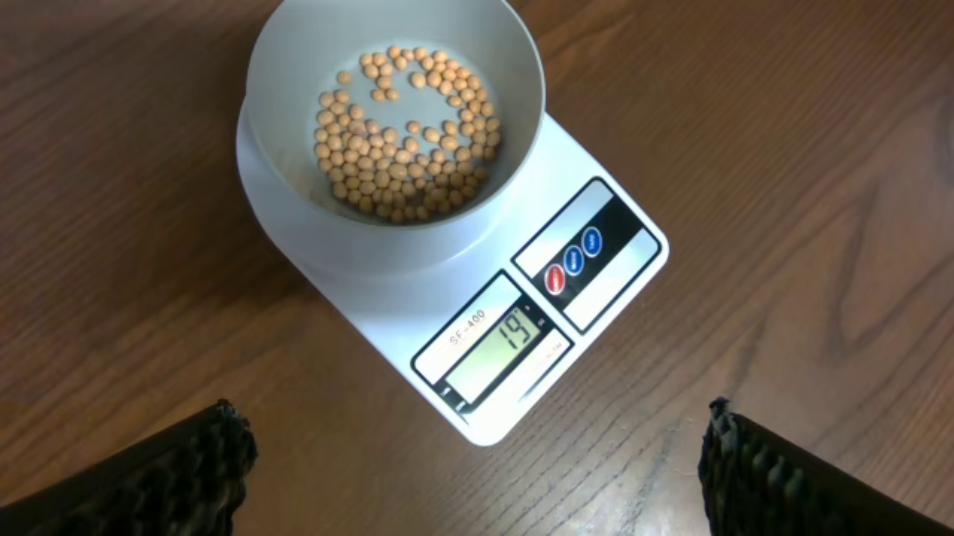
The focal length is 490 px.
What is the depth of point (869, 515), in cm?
6.0
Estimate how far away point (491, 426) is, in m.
0.242
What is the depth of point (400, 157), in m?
0.225
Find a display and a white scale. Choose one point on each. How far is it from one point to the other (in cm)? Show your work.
Display: pixel (515, 332), depth ≈ 24.9 cm
White scale: pixel (482, 319), depth ≈ 24.7 cm
Gap in the image plane ≈ 1.8 cm
Depth gap = 24.9 − 24.7 = 0.2 cm
Total distance = √(gap in the image plane² + depth gap²) = √(1.8² + 0.2²) = 1.8 cm
